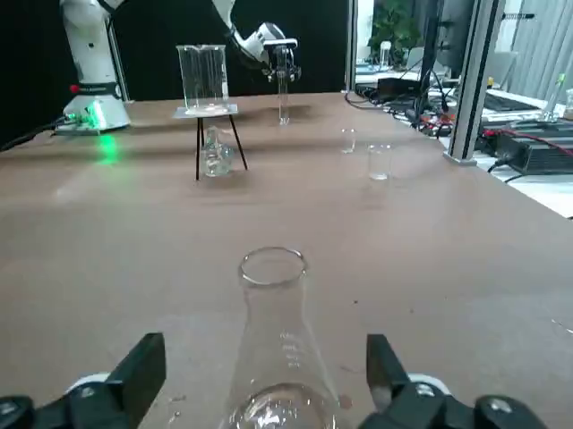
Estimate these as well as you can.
Q: Which is more close to camera, the surface at 235,248 or the surface at 89,219? Use a full sentence.
A: Of the surface at 235,248 and the surface at 89,219, the shallower in depth is the surface at 235,248.
Q: Which is more close to camera, the surface at 60,129 or the surface at 454,286? Use a full sentence.
A: Of the surface at 60,129 and the surface at 454,286, the shallower in depth is the surface at 454,286.
Q: Which is more close to camera, the surface at 130,131 or the surface at 1,241? Use a full sentence.
A: Of the surface at 130,131 and the surface at 1,241, the shallower in depth is the surface at 1,241.
Q: what is distance of the surface at 269,400 to the camera
Use a full sentence.
A: The surface at 269,400 appears at a camera distance of 26.4 centimeters.
Q: distance from the surface at 60,129 to the surface at 130,131? Use a full sentence.
A: From the surface at 60,129 to the surface at 130,131 it is 21.3 centimeters.
Q: How far is the surface at 89,219 from the surface at 269,400? Reply in plain English.
A: Straight-line distance, the surface at 89,219 to the surface at 269,400: 44.6 centimeters.
Q: How far is the surface at 1,241 located from the surface at 235,248? Use a full sentence.
A: A straight line from the surface at 1,241 to the surface at 235,248 would be 34.6 centimeters long.
